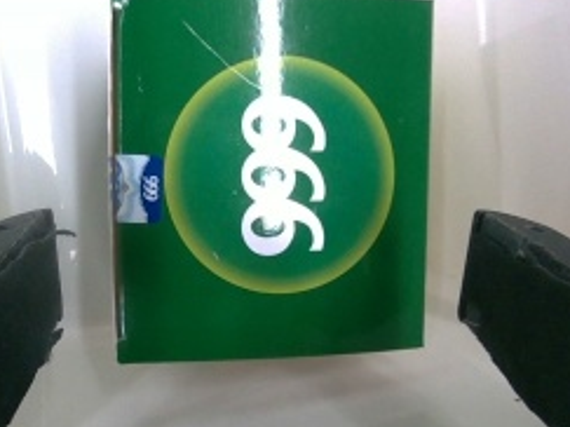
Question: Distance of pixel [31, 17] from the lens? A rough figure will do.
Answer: ~17 centimetres

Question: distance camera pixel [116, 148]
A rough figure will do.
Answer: ~11 centimetres

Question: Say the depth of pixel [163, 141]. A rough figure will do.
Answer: ~11 centimetres

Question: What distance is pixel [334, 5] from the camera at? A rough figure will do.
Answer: ~12 centimetres

